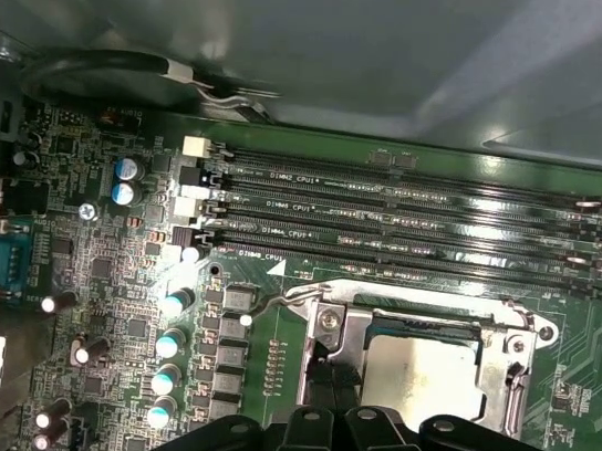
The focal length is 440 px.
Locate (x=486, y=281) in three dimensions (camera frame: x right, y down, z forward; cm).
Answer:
(6.9, 2.1, 16.3)

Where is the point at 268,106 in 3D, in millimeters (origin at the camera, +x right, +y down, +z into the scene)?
(-12, -42, 155)

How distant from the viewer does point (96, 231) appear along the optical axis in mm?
166

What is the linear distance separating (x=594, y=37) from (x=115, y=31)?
92mm

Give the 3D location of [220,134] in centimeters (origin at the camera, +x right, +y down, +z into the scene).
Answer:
(-3.0, -3.4, 16.2)

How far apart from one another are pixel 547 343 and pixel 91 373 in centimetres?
17.5

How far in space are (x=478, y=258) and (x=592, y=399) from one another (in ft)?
0.234

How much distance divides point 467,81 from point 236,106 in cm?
7.8

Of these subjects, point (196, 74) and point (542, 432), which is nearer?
point (196, 74)

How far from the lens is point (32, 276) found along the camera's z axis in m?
0.167

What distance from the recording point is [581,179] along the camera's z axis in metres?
0.160

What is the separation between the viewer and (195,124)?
163 mm

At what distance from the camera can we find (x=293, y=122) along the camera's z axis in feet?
0.538

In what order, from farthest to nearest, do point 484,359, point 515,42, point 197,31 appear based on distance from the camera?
point 484,359 > point 197,31 > point 515,42

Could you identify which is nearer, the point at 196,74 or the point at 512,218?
the point at 196,74

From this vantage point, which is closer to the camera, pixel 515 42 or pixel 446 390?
pixel 515 42

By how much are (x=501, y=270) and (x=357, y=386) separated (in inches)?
2.72

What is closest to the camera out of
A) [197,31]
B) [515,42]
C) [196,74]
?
[515,42]

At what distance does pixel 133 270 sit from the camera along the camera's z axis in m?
0.167

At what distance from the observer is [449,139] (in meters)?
0.151

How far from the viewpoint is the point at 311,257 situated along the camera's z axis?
165 millimetres

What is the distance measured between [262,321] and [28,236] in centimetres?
9.5

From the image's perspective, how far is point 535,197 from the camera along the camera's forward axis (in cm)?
16.0
